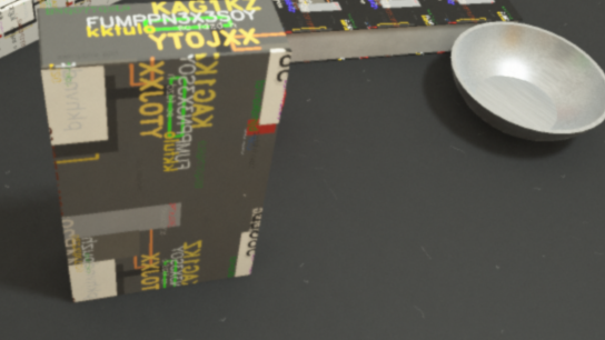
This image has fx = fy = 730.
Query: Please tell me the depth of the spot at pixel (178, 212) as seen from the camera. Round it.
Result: Its depth is about 14 in.
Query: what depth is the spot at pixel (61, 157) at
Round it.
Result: Approximately 12 in.
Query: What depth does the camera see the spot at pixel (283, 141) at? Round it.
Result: 20 in or so.
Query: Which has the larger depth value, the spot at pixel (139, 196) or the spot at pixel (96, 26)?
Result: That's the spot at pixel (139, 196).
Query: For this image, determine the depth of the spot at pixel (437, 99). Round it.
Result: It's roughly 22 in from the lens.
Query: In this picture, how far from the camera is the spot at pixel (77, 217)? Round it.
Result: Approximately 14 in.
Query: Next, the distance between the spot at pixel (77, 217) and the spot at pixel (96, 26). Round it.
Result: Somewhere around 4 in.
